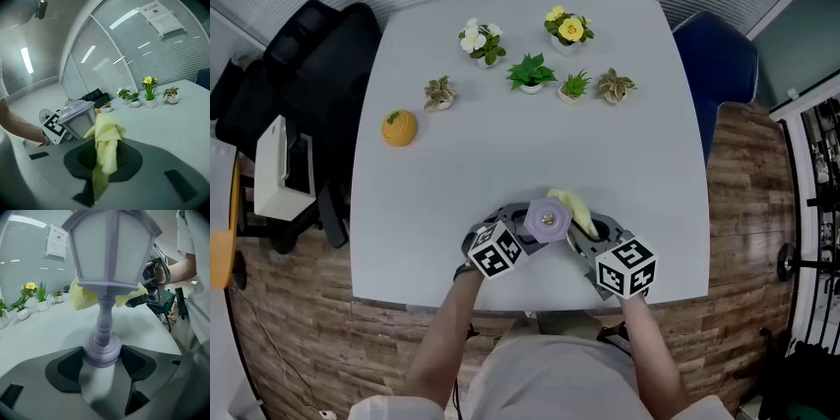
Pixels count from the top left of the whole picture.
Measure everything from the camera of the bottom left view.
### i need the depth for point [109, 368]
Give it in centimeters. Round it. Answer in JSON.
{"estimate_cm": 8}

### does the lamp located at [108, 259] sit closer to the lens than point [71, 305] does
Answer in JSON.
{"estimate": true}

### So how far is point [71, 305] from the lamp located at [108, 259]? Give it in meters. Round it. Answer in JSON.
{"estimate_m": 0.32}

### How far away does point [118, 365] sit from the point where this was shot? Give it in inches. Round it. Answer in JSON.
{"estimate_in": 3}

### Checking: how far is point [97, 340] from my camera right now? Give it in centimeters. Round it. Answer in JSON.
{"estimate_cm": 9}

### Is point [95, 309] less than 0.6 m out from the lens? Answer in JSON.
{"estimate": true}

